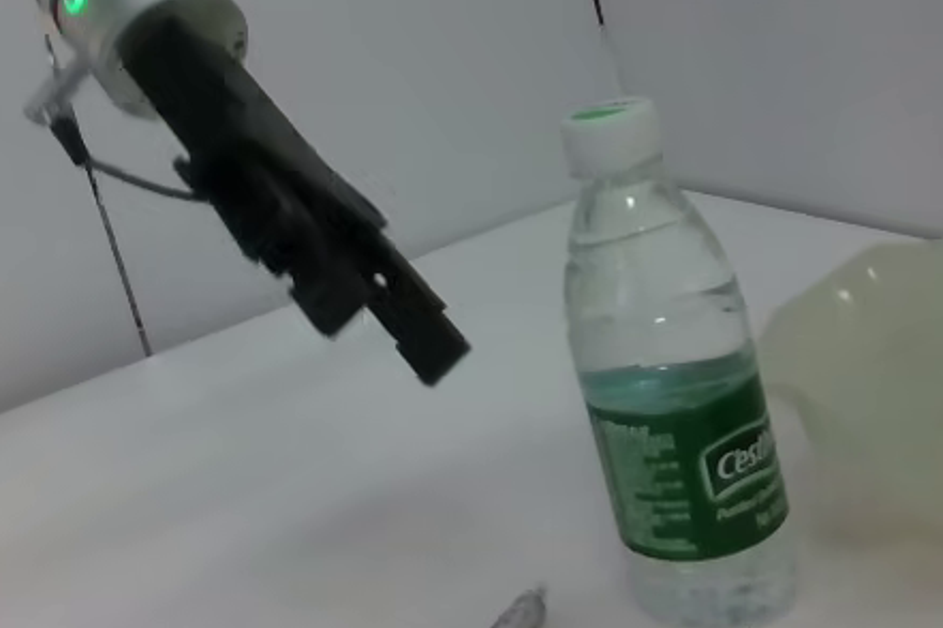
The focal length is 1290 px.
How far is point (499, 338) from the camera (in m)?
0.765
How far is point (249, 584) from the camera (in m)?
0.552
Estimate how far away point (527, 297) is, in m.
0.822
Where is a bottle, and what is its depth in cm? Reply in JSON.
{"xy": [676, 449], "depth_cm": 42.3}
